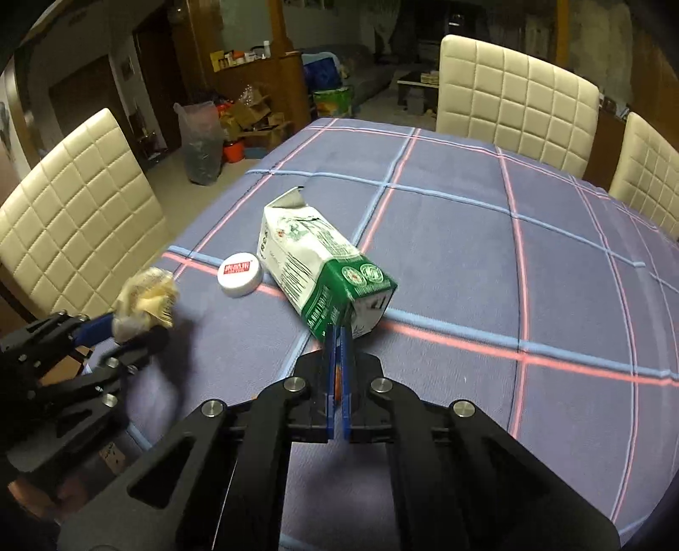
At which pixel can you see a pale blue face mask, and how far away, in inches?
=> I can't tell, because I don't see any pale blue face mask.
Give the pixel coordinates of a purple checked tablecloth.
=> column 467, row 237
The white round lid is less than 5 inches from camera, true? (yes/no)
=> No
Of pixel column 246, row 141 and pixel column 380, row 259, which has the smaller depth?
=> Of pixel column 380, row 259 and pixel column 246, row 141, the one nearer the lens is pixel column 380, row 259.
